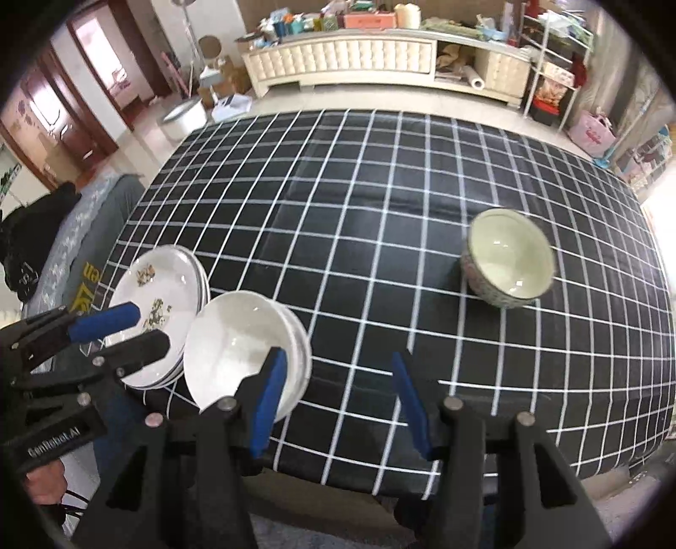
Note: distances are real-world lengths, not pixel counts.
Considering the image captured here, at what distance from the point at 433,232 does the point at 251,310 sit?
0.720 feet

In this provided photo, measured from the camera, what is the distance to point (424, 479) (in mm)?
187

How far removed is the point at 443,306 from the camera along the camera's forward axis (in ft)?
0.835

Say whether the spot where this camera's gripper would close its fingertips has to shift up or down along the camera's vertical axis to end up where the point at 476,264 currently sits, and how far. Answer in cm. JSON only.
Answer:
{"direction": "up", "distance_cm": 5.7}

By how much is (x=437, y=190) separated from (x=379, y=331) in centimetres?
20.7

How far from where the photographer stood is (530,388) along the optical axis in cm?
20.4

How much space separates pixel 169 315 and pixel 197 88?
216.8 centimetres

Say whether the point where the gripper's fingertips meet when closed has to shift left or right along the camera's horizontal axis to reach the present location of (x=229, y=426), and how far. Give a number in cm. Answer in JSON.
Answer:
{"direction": "left", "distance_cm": 3.6}

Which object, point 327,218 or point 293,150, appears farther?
point 293,150

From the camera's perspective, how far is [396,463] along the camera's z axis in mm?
199

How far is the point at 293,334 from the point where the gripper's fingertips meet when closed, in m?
0.063

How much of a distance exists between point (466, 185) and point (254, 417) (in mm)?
366

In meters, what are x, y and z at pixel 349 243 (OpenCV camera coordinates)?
(0.011, -0.050, 0.298)

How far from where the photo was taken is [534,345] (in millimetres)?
221

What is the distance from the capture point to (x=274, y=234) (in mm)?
317

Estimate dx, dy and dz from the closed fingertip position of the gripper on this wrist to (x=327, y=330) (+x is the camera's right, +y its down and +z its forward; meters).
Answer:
(-0.013, 0.008, 0.131)

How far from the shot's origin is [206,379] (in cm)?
19.8

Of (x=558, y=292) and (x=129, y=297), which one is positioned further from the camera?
(x=129, y=297)

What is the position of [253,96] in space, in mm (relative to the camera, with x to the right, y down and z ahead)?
(-606, -1338, 1386)

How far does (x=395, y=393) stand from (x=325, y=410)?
0.225 ft

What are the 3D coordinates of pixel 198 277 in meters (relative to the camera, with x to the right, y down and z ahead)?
(-0.153, -0.010, 0.253)

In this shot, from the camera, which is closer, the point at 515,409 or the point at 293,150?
the point at 515,409

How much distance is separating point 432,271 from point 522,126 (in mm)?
1498

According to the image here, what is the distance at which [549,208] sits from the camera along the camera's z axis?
0.928 ft

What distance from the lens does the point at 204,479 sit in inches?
1.77

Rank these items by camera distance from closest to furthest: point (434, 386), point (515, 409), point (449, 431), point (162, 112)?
point (449, 431), point (434, 386), point (515, 409), point (162, 112)

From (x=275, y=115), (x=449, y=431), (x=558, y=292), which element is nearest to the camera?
(x=449, y=431)
